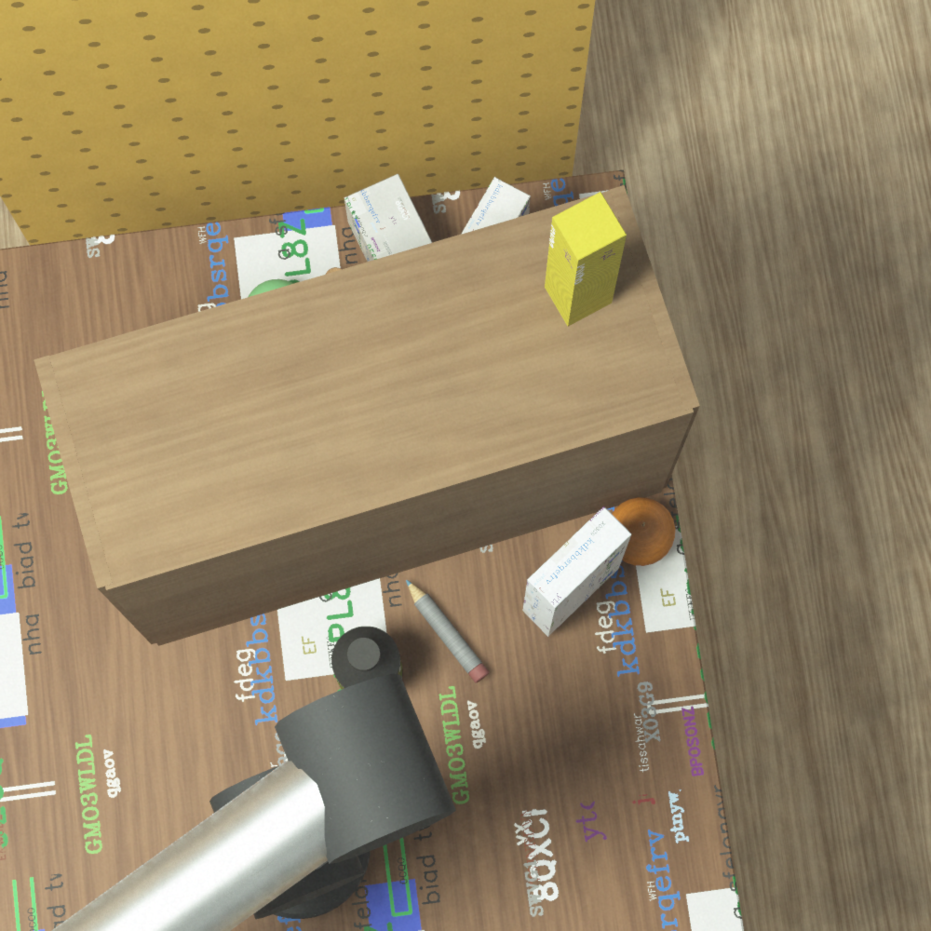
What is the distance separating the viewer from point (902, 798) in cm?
296.6

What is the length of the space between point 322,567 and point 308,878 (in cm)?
29.3

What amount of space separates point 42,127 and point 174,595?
0.83m

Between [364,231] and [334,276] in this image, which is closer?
[334,276]

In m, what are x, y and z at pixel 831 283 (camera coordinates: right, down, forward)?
(0.510, -0.253, 3.123)

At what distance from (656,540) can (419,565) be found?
23.7 cm

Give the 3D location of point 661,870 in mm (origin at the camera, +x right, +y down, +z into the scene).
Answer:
(188, 388, 2153)

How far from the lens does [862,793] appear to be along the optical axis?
9.735 ft

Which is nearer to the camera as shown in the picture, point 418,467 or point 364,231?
point 418,467

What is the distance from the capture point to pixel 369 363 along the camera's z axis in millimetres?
1923

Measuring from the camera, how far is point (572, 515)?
86.80 inches

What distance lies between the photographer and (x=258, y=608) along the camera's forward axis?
2.17 m

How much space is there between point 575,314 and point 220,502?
34.1 centimetres

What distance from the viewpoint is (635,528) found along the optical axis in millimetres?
2164

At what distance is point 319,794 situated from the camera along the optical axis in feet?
5.51

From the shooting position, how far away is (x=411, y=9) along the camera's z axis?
95.20 inches

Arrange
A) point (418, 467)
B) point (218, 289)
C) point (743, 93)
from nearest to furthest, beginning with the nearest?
1. point (418, 467)
2. point (218, 289)
3. point (743, 93)
